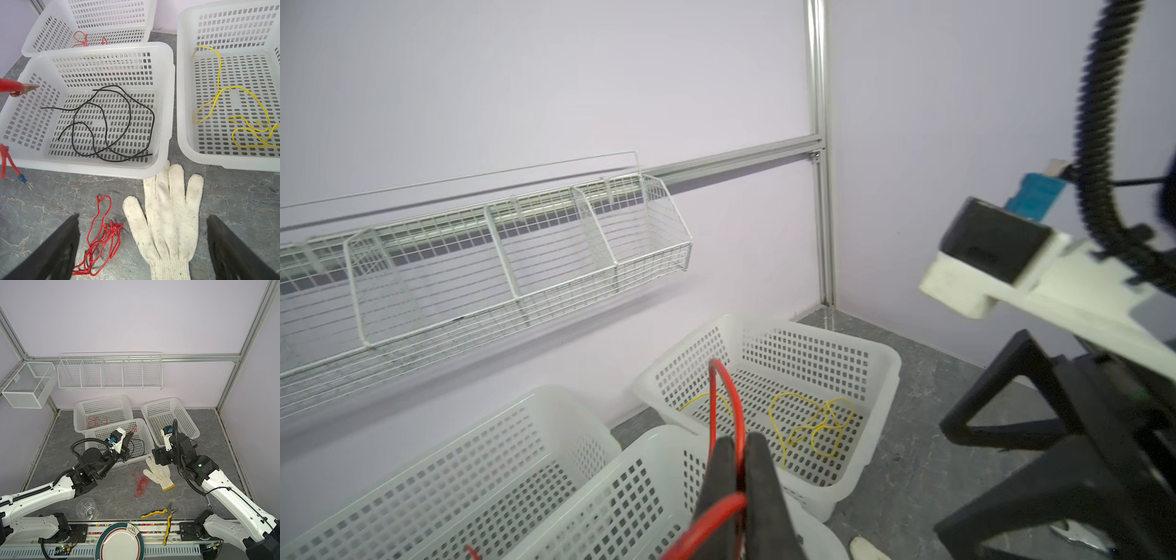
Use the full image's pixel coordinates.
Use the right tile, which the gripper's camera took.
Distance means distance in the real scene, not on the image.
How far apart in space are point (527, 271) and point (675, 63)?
15.59 inches

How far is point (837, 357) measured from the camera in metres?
0.525

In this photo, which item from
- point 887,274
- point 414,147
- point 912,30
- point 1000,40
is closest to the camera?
point 414,147

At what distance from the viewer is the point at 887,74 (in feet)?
1.957

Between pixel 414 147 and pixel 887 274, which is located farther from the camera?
pixel 887 274

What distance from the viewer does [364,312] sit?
38.8 cm

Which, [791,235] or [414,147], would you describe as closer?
[414,147]

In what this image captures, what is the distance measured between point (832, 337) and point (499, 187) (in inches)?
21.21

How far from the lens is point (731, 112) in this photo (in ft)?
1.996

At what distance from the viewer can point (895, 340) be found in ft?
2.163

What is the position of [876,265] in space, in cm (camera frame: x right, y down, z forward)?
(33.4, -2.1, 73.7)

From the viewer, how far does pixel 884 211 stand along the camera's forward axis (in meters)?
0.681

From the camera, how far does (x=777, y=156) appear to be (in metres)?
0.661

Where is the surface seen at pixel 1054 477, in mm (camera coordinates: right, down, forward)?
(112, 66, 110)

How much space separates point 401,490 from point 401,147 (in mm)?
409

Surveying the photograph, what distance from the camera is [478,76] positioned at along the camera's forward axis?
0.398 m

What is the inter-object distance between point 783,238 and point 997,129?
0.419 meters

